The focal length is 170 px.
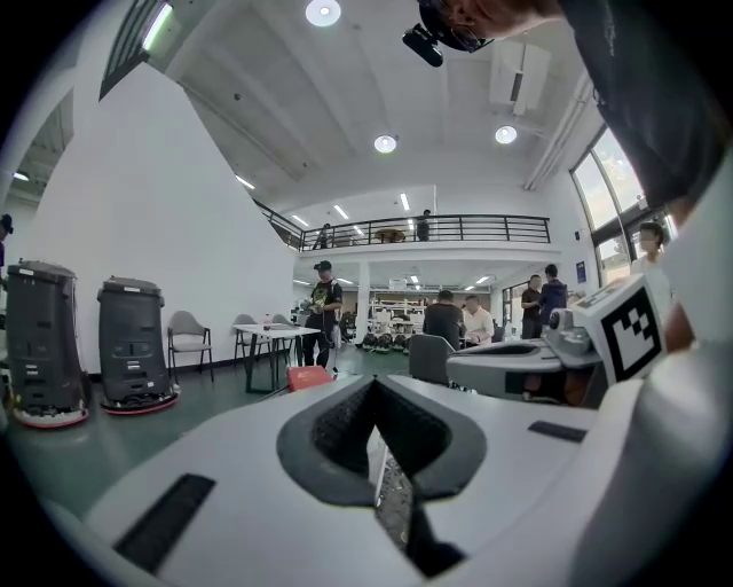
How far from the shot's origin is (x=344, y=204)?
665.5 centimetres

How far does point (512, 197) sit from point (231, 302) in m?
7.261

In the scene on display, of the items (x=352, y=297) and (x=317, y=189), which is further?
(x=352, y=297)

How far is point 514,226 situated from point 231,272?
6283mm

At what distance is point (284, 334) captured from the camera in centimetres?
142.9

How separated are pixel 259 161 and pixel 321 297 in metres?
5.970

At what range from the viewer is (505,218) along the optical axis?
3623 mm

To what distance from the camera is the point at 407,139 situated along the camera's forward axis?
12.351 ft

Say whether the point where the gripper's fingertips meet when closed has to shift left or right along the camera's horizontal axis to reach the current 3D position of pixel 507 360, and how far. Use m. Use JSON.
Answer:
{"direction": "right", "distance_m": 0.112}

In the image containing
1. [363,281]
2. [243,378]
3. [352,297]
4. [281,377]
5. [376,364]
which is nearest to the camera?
[243,378]

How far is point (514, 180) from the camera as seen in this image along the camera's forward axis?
3.603 meters

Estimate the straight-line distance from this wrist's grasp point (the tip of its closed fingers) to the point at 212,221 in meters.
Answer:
2.840

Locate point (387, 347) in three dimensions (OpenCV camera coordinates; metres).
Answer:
(0.428, 1.219, 3.711)

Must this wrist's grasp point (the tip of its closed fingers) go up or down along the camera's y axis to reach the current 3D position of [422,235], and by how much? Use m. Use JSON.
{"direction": "up", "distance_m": 1.705}

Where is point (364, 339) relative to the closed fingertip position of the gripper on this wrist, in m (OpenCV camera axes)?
(-0.089, 1.013, 3.726)

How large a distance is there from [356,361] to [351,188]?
17.099 feet

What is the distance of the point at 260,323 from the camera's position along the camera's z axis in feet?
8.713

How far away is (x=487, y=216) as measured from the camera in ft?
12.418

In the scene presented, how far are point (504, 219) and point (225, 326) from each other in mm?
6302

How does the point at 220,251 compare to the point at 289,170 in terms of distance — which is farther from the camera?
the point at 289,170

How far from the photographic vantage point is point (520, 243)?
3.255 metres

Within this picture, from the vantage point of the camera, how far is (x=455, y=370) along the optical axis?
14.9 cm

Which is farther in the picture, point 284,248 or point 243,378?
point 284,248

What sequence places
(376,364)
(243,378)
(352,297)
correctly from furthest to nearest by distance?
(352,297) > (376,364) > (243,378)

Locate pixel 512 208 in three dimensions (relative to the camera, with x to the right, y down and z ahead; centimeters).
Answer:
(439.7, -259.5, 405.4)

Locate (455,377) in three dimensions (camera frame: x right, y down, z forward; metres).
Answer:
(0.084, 0.082, 0.147)

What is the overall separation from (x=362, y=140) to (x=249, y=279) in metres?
4.817
